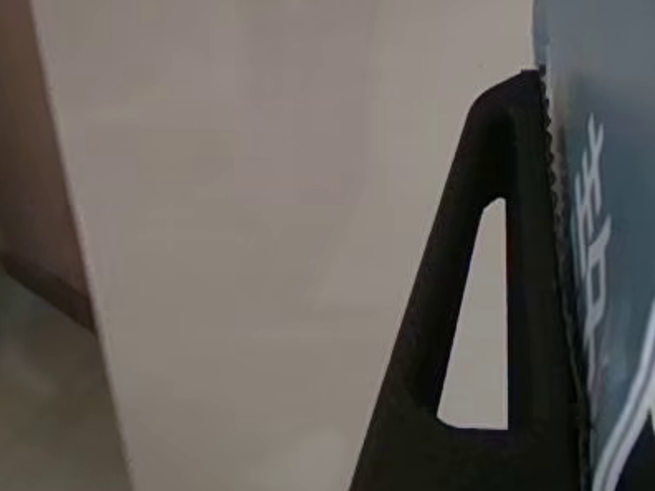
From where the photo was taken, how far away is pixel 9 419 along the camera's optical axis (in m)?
1.050

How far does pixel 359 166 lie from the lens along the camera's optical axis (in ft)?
1.010

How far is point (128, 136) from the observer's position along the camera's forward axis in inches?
13.53

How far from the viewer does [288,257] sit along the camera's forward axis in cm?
36.4

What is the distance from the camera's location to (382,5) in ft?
0.828

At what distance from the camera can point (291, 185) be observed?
0.329 metres

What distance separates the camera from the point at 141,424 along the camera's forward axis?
21.47 inches

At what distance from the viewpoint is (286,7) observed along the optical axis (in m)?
0.267

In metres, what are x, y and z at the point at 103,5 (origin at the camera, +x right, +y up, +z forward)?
(-0.062, 0.066, 0.297)

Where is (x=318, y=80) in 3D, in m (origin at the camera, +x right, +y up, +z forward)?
(-0.003, 0.045, 0.286)

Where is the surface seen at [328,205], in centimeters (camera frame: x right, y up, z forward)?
(0.0, 1.3, 33.0)

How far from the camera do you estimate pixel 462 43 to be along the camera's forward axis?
0.251 m
